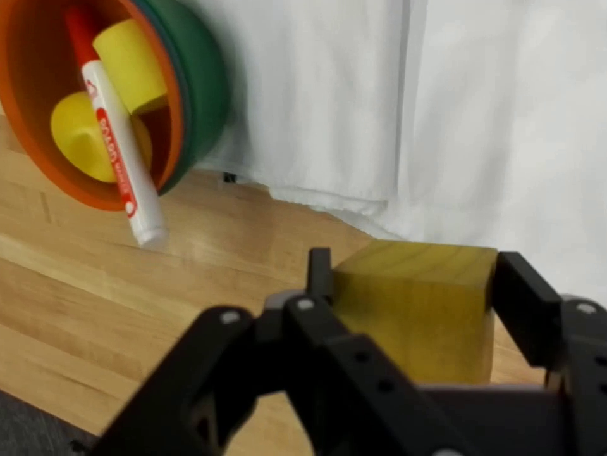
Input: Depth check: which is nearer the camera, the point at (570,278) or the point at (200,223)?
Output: point at (570,278)
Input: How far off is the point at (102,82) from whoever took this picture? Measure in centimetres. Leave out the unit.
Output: 23.5
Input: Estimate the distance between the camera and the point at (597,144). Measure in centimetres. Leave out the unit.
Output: 21.1
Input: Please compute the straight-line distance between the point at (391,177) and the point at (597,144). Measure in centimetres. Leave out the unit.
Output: 9.9
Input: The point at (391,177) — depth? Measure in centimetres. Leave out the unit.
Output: 24.4
